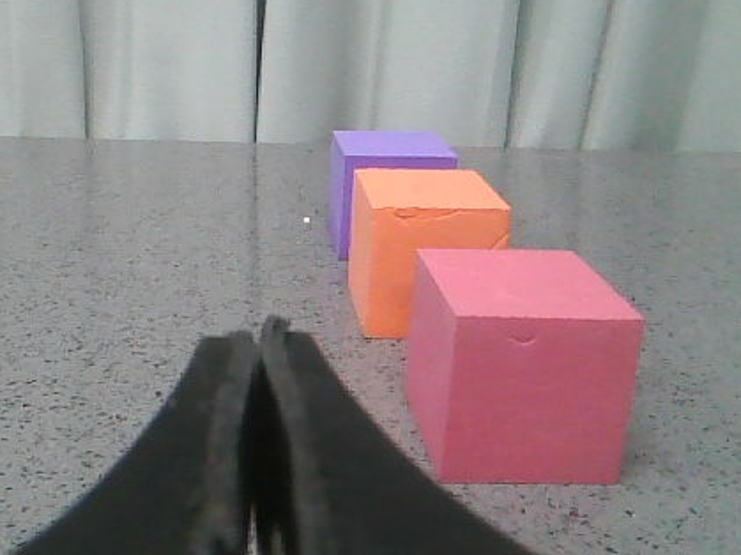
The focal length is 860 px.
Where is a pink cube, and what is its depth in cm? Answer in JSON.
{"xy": [526, 343], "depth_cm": 27.3}
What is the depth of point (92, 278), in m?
0.447
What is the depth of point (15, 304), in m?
0.415
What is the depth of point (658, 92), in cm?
73.4
